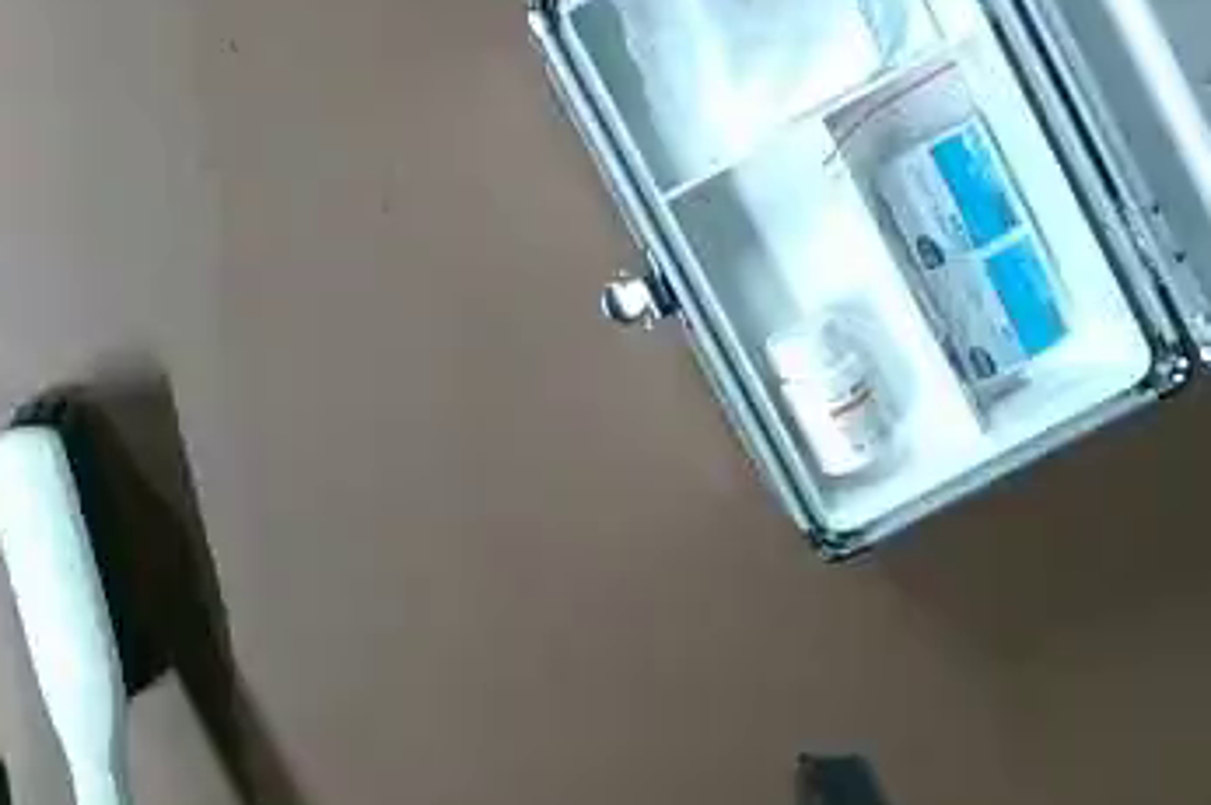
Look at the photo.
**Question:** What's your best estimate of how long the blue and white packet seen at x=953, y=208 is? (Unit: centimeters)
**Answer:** Approx. 9.7 cm.

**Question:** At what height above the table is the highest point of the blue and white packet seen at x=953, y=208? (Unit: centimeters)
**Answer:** Approx. 8.7 cm.

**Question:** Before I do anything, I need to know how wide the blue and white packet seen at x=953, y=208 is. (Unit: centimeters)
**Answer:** Approx. 4.8 cm.

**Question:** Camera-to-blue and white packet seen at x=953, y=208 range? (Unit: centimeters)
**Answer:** Approx. 53.1 cm.

